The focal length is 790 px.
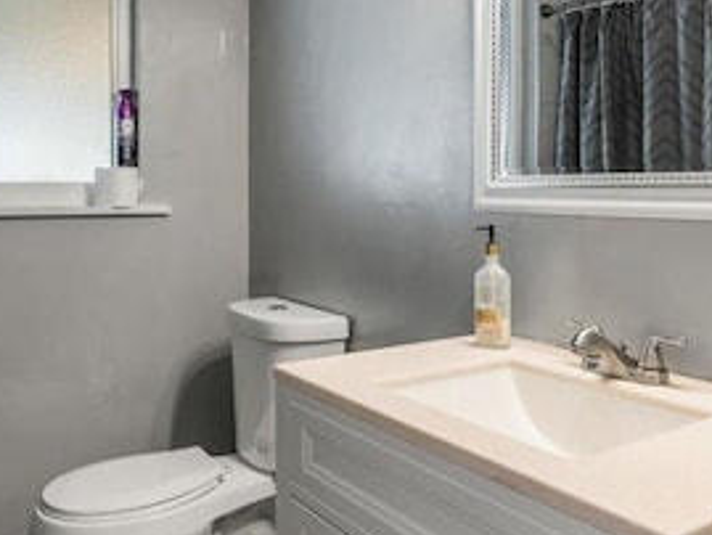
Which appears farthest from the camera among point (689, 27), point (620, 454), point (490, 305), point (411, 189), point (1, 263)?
point (1, 263)

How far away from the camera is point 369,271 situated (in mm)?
1947

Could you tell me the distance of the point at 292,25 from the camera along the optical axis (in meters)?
2.20

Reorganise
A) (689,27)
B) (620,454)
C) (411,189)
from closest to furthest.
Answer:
1. (620,454)
2. (689,27)
3. (411,189)

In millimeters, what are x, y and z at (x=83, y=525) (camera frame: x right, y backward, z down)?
(-541, -1719, 510)

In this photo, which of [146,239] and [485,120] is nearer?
[485,120]

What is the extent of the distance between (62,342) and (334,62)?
3.51 ft

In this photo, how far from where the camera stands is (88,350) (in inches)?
90.8

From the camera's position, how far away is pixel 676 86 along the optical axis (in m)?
1.20

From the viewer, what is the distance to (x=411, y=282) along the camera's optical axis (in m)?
1.82

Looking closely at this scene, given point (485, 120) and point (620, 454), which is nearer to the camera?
point (620, 454)

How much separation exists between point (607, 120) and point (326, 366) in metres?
0.64

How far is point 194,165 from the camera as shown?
7.87ft

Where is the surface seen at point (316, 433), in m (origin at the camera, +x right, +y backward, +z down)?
(-0.06, -1.30, 0.26)

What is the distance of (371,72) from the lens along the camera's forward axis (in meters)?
1.90

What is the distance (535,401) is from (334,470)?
36cm

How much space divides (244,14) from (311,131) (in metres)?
0.55

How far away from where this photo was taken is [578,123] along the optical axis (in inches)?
54.1

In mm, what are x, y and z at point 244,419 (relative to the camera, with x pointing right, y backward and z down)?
(-274, -2109, 379)

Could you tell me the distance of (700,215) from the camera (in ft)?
3.79

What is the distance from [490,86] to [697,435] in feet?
2.67

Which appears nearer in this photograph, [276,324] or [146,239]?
[276,324]

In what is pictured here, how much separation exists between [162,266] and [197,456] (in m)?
0.59
